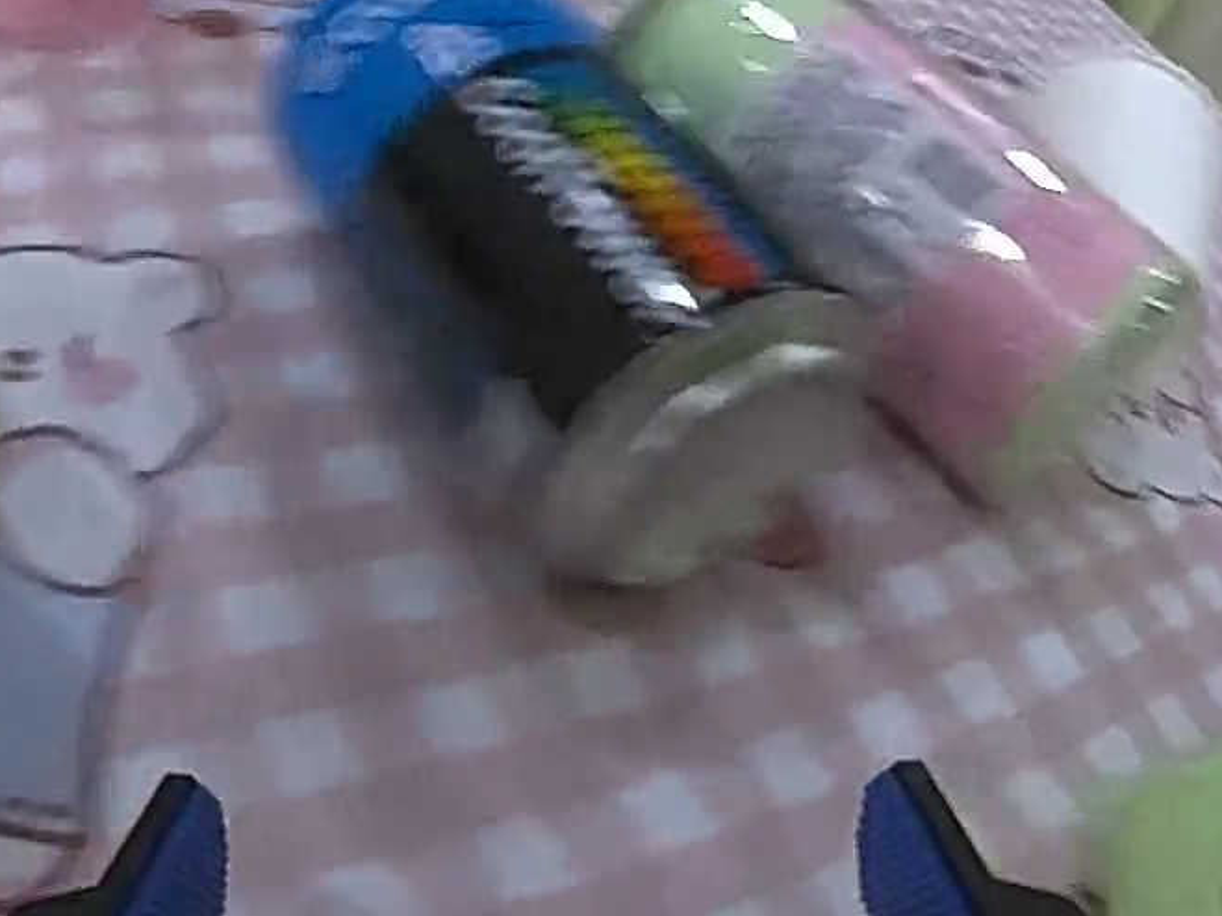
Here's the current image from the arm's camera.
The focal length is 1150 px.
[request] Planning a pinch grasp on the blue-and-black CoolTower can: how wide is it? I need it in cm.
[reply] 5.5 cm
